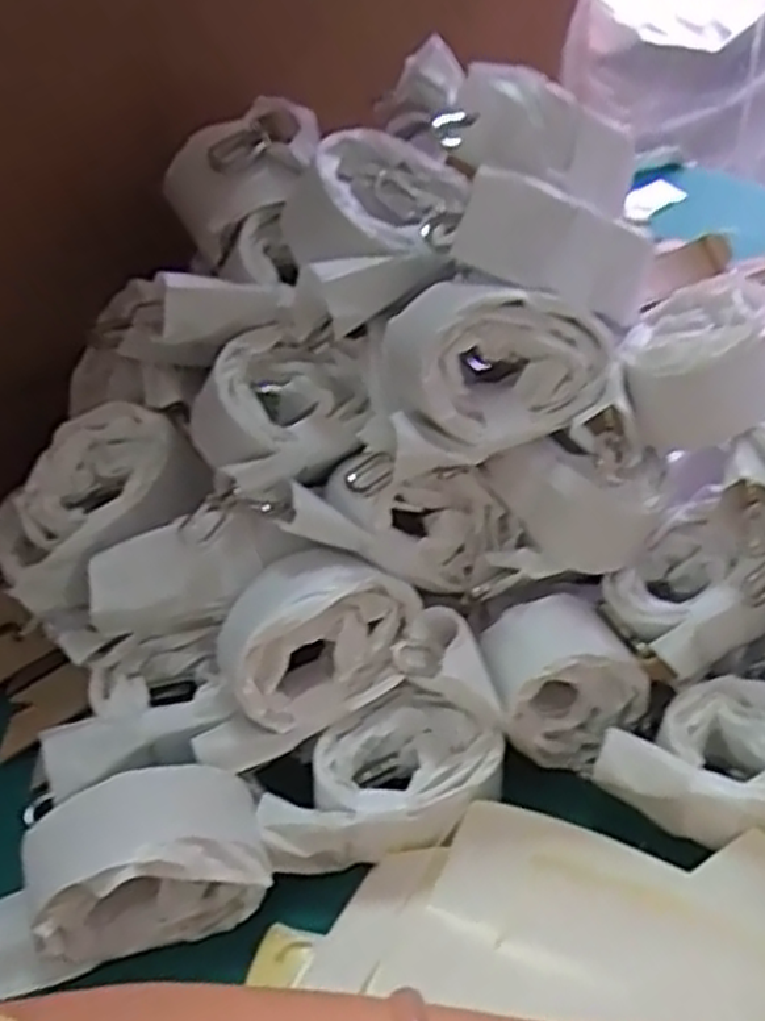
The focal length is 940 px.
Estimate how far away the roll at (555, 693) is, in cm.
47.0
